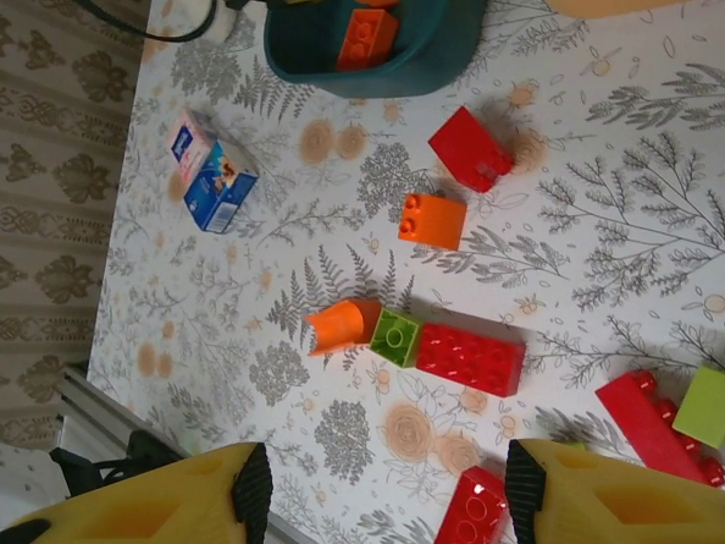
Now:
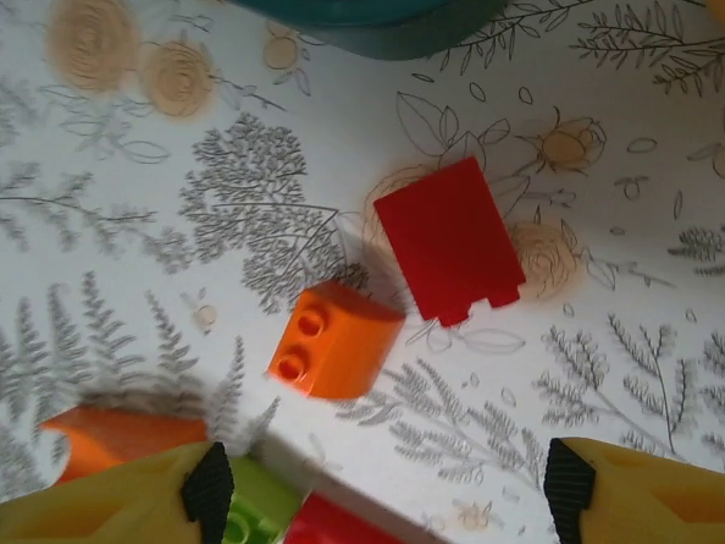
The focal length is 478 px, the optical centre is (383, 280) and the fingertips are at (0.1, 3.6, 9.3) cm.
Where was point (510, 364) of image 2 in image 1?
[524, 209]
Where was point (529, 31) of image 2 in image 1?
[491, 57]
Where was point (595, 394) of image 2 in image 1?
[572, 207]
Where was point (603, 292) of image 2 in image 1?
[560, 153]
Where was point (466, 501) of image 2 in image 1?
[521, 298]
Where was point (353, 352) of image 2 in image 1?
[436, 218]
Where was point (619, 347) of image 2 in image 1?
[577, 177]
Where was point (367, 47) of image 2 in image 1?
[417, 85]
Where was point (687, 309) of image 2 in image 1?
[606, 144]
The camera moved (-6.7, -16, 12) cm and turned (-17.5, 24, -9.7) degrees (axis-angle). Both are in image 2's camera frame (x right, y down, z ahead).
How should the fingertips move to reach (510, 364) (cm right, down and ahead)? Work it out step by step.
Same point in image 1: (524, 209)
Lens distortion: small
Without the rotation = (524, 209) rotated by (17.5, -24, 9.7) degrees = (346, 62)
Shift in y = 62 − 364 = -302 px
Pixels from centre = 62 − 280 = -218 px
Depth = (focal length × move down − pixels from centre × move ahead) ÷ shift = (478 × (-16) − (-218) × 12) ÷ (-302) = (-7648 − (-2616)) ÷ (-302) = -5032 ÷ (-302) = 16.7 cm
Right of the camera = (x − centre x) × depth ÷ focal length = (510 − 383) × 16.7 ÷ 478 = 4.4 cm
Down from the camera = (y − centre y) × depth ÷ focal length = (364 − 280) × 16.7 ÷ 478 = 2.9 cm
From the fingertips = (right, down, depth) − fingertips = (4.4, 2.9, 16.7) − (0.1, 3.6, 9.3) = (4.3, -0.7, 7.4) cm
Between the fingers? no
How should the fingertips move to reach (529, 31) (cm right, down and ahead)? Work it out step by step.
Same point in image 1: (491, 57)
Lens distortion: small
Without the rotation = (491, 57) rotated by (17.5, -24, 9.7) degrees = (346, -139)
Shift in x = 346 − 529 = -183 px
Pixels from centre = 346 − 383 = -37 px
Depth = (focal length × move right − pixels from centre × move ahead) ÷ shift = (478 × (-6.7) − (-37) × 12) ÷ (-183) = (-3202.6 − (-444)) ÷ (-183) = -2758.6 ÷ (-183) = 15.1 cm
Right of the camera ≈ 4.7 cm
Down from the camera ≈ -8.0 cm
From the fingertips = (right, down, depth) − fingertips = (4.7, -8.0, 15.1) − (0.1, 3.6, 9.3) = (4.6, -11.6, 5.8) cm
Between the fingers? no
